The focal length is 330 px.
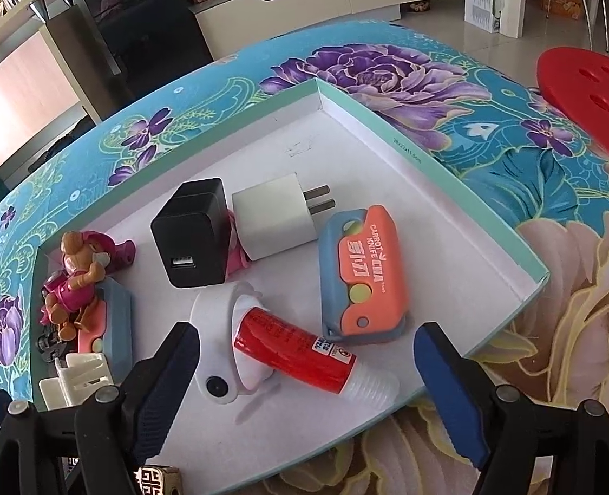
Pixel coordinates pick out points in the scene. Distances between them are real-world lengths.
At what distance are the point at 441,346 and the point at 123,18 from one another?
129.7cm

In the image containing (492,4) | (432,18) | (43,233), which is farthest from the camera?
(432,18)

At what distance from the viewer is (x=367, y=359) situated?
0.153 m

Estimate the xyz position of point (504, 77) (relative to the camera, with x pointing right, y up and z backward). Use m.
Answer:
(0.201, 0.169, -0.256)

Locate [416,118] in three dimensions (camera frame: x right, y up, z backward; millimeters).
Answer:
(89, 101, -238)

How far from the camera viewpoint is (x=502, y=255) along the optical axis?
15.2 cm

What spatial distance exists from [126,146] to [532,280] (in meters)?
0.382

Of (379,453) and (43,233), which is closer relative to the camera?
(379,453)

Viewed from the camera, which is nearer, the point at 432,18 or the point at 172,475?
the point at 172,475

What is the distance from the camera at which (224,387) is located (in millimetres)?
124

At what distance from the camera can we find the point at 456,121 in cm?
22.6

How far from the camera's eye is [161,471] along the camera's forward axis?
0.126m

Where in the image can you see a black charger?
[190, 240]

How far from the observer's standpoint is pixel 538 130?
0.670 feet

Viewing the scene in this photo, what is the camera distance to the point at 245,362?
0.466 ft

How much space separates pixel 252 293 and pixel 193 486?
0.360ft

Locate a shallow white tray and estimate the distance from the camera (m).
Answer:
[414, 191], 0.201 m

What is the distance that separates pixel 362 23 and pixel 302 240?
14.65 inches

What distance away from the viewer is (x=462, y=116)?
228 mm
